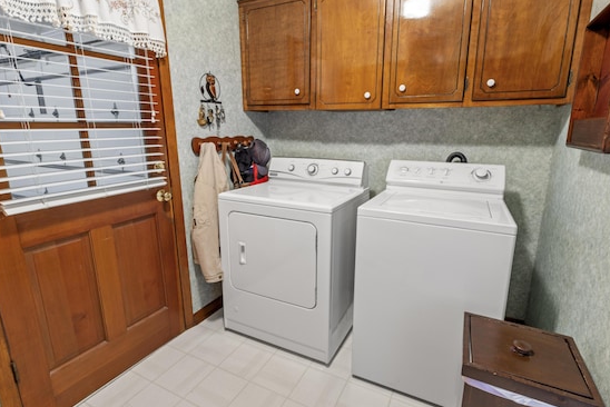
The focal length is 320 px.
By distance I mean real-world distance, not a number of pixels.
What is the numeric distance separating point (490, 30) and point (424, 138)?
2.34 feet

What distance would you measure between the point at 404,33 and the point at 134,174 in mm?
1680

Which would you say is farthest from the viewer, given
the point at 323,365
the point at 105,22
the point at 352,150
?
the point at 352,150

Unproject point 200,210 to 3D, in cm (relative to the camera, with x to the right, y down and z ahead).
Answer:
(-67, 5, 205)

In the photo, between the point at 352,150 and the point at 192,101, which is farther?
the point at 352,150

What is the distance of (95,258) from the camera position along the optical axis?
163 centimetres

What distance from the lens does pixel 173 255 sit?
204 centimetres

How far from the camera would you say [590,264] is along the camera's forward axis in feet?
3.61

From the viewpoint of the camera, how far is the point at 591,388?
89cm

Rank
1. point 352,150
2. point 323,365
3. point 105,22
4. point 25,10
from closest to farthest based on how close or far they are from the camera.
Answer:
point 25,10 < point 105,22 < point 323,365 < point 352,150

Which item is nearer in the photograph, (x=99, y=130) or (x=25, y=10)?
(x=25, y=10)

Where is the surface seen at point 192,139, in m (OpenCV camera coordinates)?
(-0.72, -0.41, 2.04)

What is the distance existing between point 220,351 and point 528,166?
7.30 ft

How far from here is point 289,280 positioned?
6.15ft

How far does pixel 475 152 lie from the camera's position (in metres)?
2.02

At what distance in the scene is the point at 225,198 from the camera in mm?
1978

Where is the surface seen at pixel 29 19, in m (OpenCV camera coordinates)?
(-1.04, -0.70, 1.21)

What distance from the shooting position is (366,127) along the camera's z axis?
2.31m

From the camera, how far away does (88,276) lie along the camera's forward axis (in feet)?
5.30

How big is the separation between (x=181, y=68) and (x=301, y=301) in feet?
5.14

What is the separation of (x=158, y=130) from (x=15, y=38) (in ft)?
2.26

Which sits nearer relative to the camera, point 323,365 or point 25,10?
point 25,10

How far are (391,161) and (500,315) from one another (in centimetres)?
112
